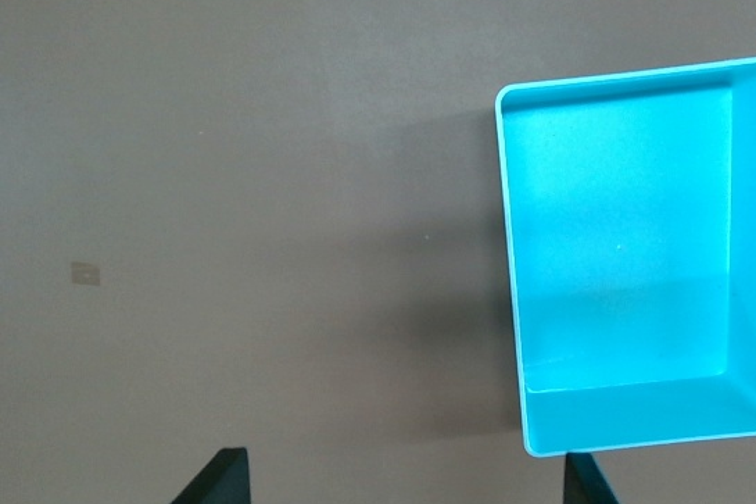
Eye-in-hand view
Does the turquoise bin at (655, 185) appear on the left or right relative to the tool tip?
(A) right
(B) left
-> A
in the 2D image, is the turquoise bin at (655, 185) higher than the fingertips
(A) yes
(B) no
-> A
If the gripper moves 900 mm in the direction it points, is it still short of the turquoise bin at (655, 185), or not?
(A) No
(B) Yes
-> A
